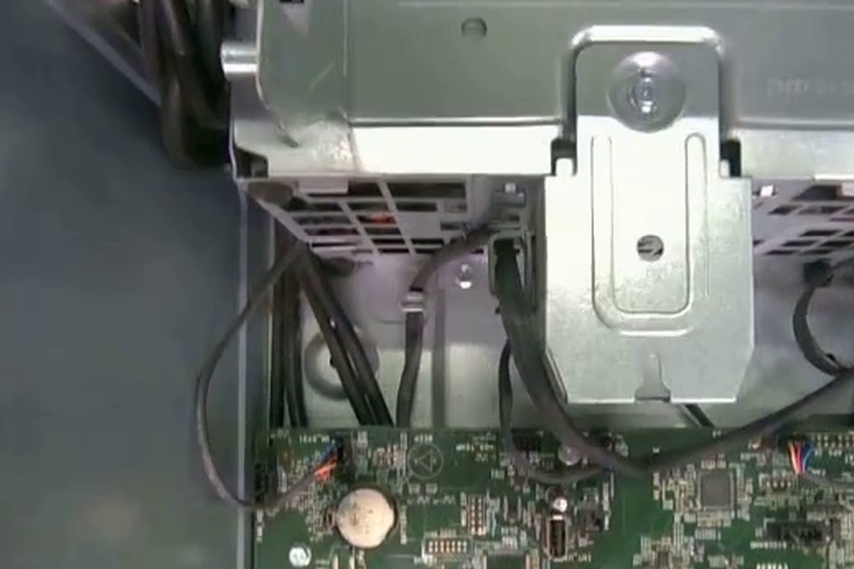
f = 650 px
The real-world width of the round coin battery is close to 2 centimetres.
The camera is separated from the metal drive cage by 15 centimetres.
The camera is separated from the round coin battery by 23 centimetres.
